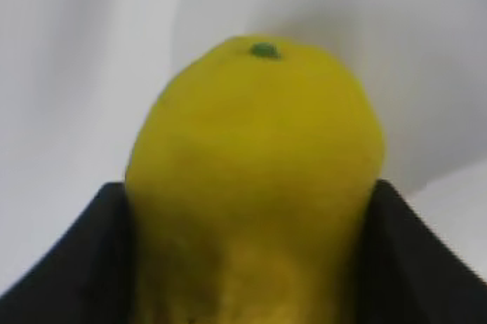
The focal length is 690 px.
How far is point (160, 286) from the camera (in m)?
0.10
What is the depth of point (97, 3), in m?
0.15
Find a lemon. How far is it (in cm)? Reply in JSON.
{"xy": [257, 154], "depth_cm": 10.0}
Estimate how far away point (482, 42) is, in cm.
12.4
